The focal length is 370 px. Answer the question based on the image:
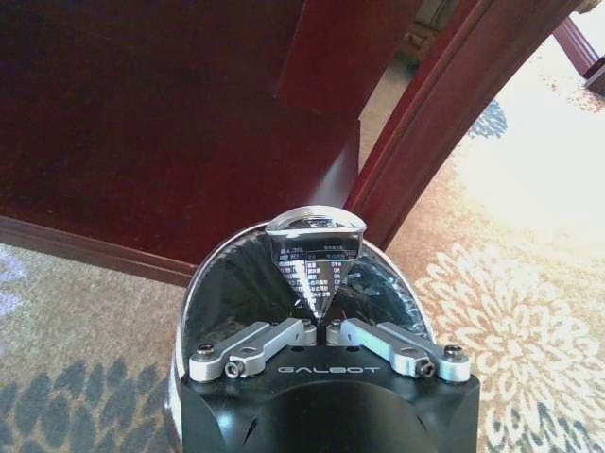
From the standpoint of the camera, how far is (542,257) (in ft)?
2.94

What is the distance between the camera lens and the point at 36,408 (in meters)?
0.42

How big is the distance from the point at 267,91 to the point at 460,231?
532 millimetres

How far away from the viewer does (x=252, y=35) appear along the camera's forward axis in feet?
2.22

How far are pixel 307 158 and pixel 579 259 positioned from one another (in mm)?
767

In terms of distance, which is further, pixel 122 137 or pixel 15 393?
pixel 122 137

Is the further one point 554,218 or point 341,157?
point 554,218

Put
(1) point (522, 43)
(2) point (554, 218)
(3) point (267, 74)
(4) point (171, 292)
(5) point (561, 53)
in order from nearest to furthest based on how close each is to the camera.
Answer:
(1) point (522, 43) → (4) point (171, 292) → (3) point (267, 74) → (2) point (554, 218) → (5) point (561, 53)

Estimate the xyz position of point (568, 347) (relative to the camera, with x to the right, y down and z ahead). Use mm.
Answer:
(554, 244, 755)

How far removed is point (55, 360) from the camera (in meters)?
0.46

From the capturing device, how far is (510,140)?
1179mm

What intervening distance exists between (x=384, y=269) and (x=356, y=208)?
102 millimetres

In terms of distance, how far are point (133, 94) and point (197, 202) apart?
255 millimetres

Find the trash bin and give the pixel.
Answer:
[228,282]

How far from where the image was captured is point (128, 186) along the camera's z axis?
549 millimetres

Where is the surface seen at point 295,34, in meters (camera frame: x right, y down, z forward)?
(-0.006, -0.355, 0.669)

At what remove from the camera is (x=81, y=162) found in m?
0.55

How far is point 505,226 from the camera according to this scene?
915 mm
